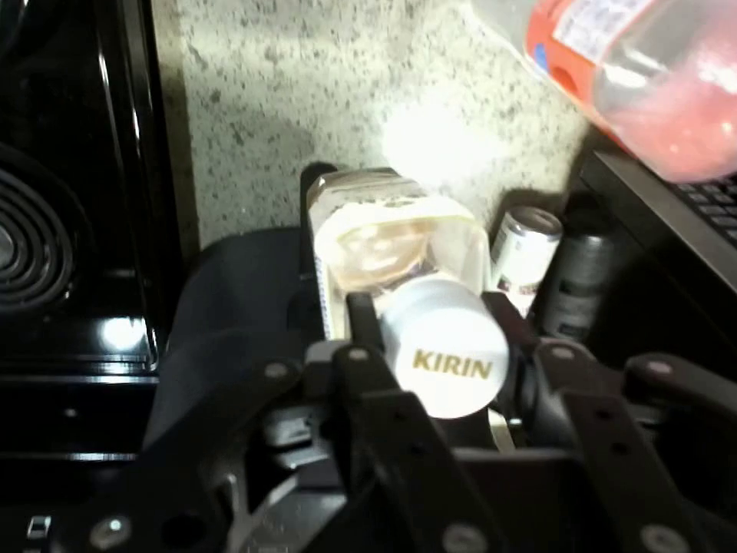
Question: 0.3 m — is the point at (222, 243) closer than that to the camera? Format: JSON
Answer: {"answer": false}

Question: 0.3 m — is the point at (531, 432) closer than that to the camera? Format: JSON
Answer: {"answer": true}

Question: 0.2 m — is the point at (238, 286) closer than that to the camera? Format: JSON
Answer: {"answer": false}

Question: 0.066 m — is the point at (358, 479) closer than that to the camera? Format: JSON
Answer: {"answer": false}

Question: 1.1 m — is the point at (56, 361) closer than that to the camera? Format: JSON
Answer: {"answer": true}

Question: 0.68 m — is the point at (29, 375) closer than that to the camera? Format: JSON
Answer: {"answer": true}

